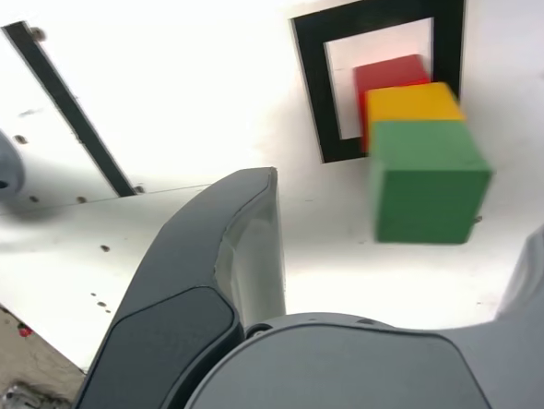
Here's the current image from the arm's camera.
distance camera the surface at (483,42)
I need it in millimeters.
211 mm
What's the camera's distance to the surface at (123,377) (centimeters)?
6.1 cm
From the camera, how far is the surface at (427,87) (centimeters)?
18.5 cm
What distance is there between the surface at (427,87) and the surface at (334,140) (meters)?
0.089 m
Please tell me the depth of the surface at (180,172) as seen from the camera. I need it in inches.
11.9 in
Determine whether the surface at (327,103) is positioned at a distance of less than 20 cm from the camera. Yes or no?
no
